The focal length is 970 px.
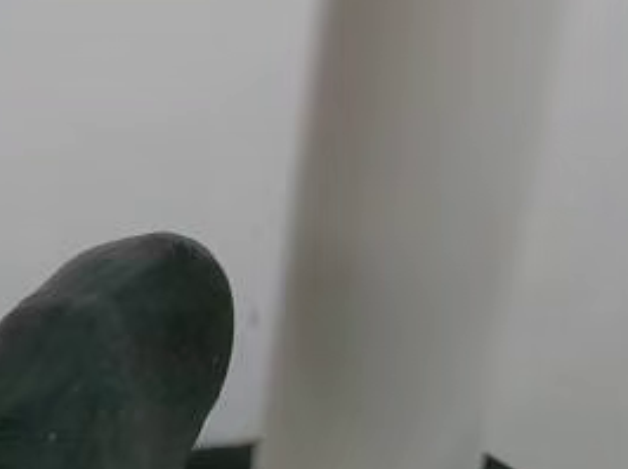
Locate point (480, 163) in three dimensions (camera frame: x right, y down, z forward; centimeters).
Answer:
(1.8, -0.8, 10.3)

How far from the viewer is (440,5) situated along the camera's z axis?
0.312 feet

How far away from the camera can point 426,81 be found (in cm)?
9.8

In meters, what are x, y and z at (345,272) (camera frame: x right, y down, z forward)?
(0.004, 0.004, 0.104)

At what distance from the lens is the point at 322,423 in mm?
106

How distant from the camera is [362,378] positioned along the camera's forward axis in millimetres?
104

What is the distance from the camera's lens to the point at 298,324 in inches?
4.26

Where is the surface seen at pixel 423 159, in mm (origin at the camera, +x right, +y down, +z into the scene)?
(12, -8, 101)

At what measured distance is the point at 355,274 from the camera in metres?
0.103

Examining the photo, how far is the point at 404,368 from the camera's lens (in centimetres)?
10.3

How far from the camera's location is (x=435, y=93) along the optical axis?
3.89 inches

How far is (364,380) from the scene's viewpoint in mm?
104
